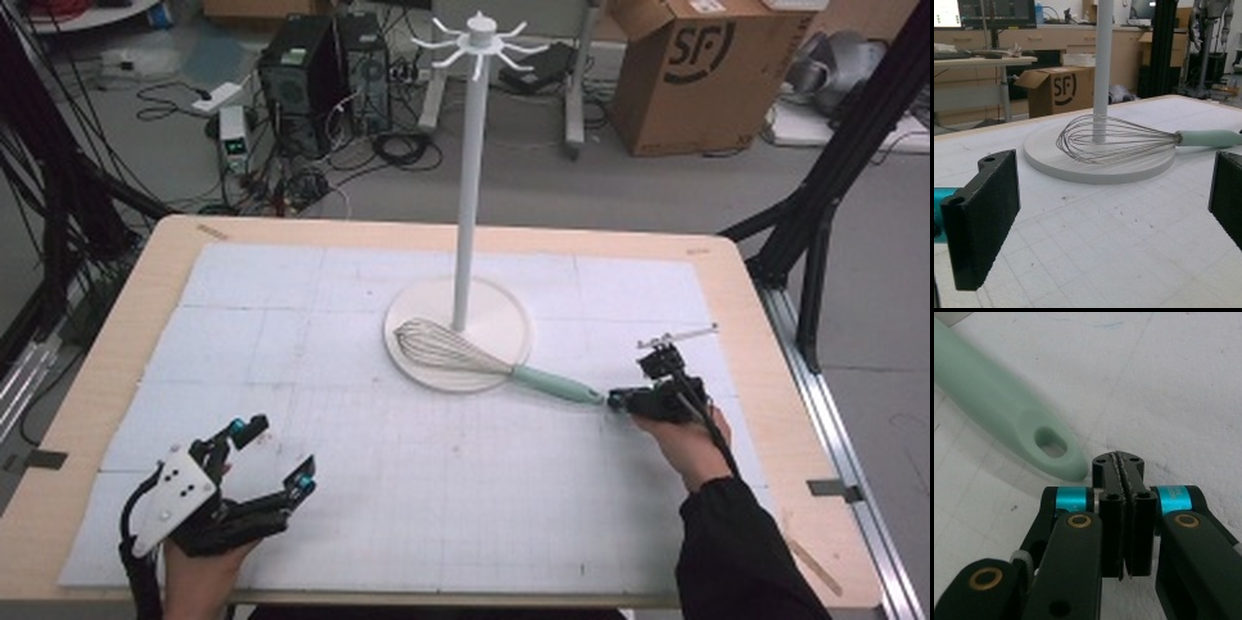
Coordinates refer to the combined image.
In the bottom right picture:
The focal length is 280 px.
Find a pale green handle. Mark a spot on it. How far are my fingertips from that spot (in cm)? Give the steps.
Where the fingertips would meet: at (1108, 481), depth ≈ 11.2 cm
Pale green handle: at (974, 389), depth ≈ 12.3 cm
Ahead = object depth - fingertip depth = 12.3 - 11.2 = 1.1 cm
Right of the fingertips ≈ -5.8 cm
Down from the fingertips ≈ -4.0 cm
Total distance = √(ahead² + right² + down²) = √(1.1² + (-5.8)² + (-4.0)²) = 7.1 cm
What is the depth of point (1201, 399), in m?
0.115
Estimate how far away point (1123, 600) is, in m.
0.101
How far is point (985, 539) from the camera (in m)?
0.118
